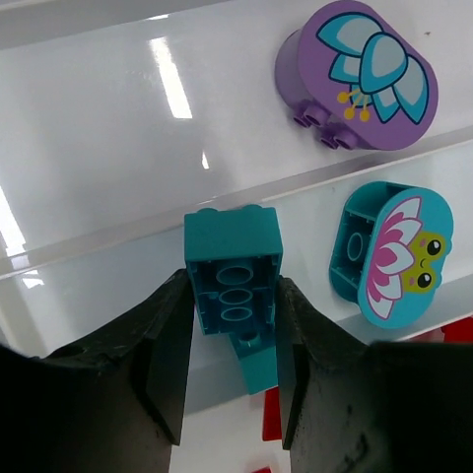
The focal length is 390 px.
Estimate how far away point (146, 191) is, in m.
0.17
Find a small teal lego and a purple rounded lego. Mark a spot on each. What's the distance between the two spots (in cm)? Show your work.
Small teal lego: pixel (393, 241), depth ~ 16.2 cm
Purple rounded lego: pixel (352, 81), depth ~ 14.3 cm
Difference across the image ~ 6.4 cm
Depth difference = 16.2 - 14.3 = 1.9 cm
Distance = sqrt(difference across the image**2 + depth difference**2) = sqrt(6.4**2 + 1.9**2) = 6.7 cm
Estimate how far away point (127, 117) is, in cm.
15.9
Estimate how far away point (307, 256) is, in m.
0.19
